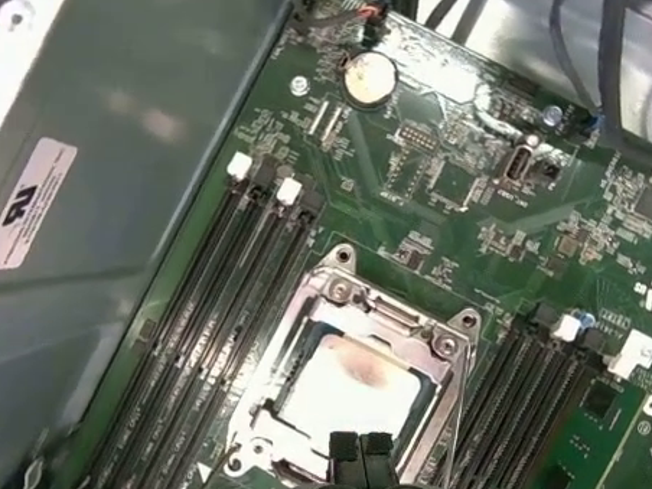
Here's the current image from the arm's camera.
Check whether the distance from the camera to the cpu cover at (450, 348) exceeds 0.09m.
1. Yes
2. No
1
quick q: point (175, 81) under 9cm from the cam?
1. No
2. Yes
1
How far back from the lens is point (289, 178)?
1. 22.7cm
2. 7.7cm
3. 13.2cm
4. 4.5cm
1
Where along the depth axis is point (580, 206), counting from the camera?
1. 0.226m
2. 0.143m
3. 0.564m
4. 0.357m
1
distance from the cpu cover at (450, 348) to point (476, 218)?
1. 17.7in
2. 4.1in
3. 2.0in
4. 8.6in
3
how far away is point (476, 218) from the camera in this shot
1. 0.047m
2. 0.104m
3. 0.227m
3
